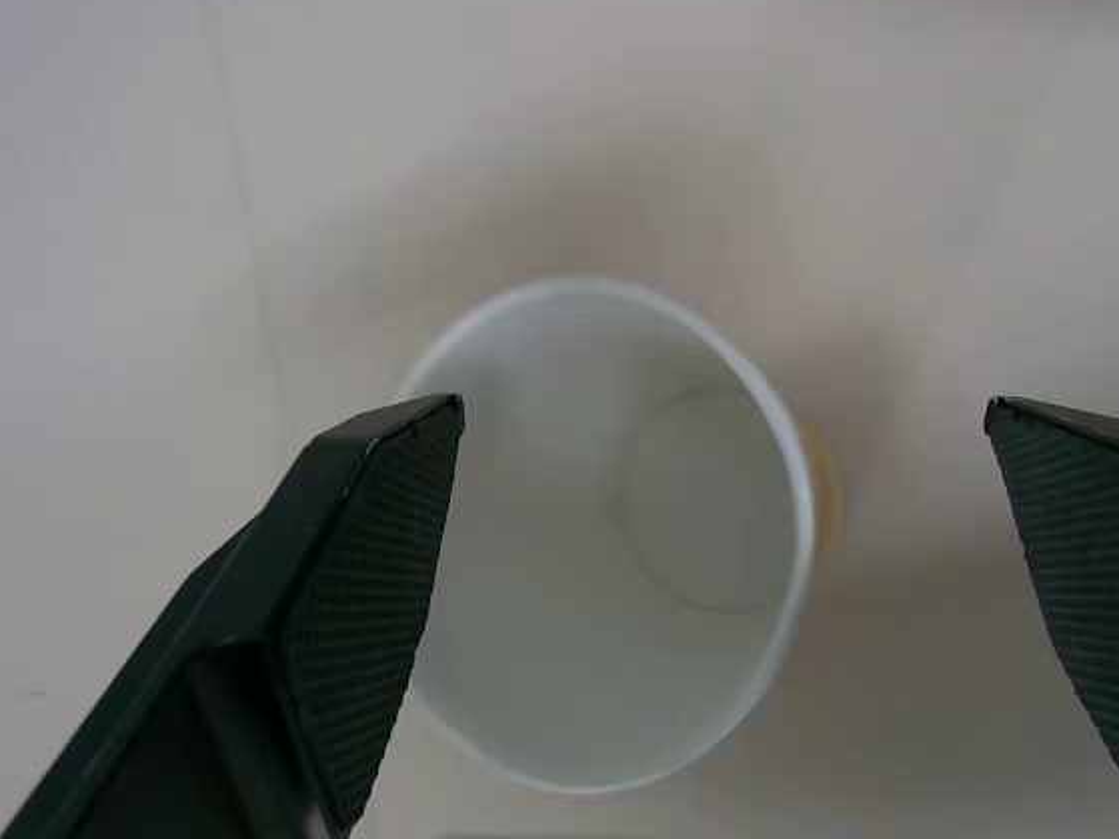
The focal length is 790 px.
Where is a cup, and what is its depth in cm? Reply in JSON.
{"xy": [645, 503], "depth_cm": 18.9}
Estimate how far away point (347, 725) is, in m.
0.068
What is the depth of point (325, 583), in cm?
6.3
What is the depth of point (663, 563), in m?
0.181
